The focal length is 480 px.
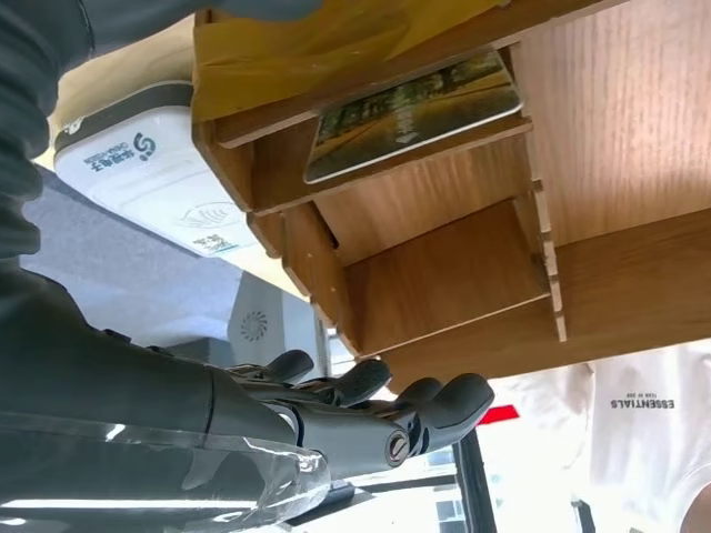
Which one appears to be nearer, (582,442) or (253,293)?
(582,442)

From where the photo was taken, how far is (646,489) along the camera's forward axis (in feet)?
2.284

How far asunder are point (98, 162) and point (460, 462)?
3.356 metres

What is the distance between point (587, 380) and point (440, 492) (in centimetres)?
276.9

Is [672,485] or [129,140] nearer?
[129,140]

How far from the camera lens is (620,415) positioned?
0.728 meters

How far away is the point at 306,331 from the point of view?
1390mm

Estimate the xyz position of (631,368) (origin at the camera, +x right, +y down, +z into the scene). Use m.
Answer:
(0.433, 0.160, 0.736)

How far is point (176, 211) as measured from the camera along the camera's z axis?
10.18 inches

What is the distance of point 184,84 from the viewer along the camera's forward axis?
20.7cm

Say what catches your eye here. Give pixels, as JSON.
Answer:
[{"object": "card", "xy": [412, 111]}]

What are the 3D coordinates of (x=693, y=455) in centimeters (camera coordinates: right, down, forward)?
(49.4, 27.7, 67.9)

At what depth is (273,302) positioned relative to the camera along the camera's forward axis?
1343mm

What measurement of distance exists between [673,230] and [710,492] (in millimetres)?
652

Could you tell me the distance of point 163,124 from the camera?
206 millimetres

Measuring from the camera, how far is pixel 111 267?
2.030 m

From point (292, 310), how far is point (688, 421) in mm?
950
